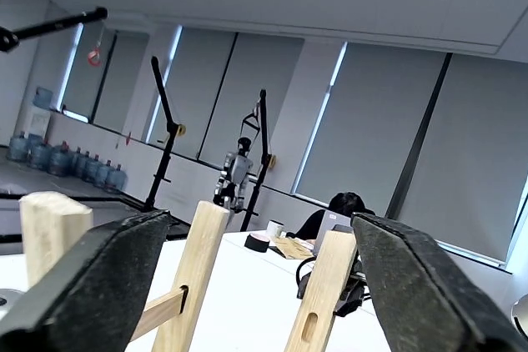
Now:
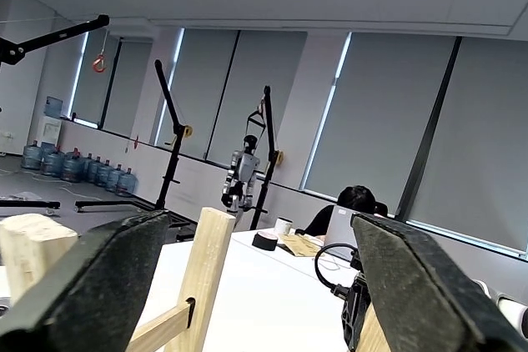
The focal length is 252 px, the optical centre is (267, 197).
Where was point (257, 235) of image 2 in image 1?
[249, 236]
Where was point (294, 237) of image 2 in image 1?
[286, 240]
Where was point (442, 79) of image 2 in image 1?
[432, 93]
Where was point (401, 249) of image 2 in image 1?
on the gripper
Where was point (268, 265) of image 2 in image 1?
[258, 266]
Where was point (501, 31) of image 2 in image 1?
[489, 50]
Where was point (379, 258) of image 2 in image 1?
on the gripper
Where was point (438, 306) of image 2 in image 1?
on the gripper
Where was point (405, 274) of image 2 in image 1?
on the gripper
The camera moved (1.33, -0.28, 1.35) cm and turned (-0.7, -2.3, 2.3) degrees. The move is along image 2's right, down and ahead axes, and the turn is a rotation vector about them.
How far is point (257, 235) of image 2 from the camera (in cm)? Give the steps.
In image 1: (249, 236)
Lens distortion: small
Without the rotation = (249, 236) rotated by (0.7, 2.3, -2.3) degrees = (261, 233)
Shift in x = 261 - 257 = 4 px, too small to triangulate
Depth by eye ≈ 93.7 cm
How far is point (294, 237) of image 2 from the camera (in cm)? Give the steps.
In image 1: (286, 240)
Lens distortion: small
Without the rotation = (286, 240) rotated by (0.7, 2.3, -2.3) degrees = (298, 236)
Shift in x = 298 - 294 = 4 px, too small to triangulate
Depth by eye ≈ 108.5 cm
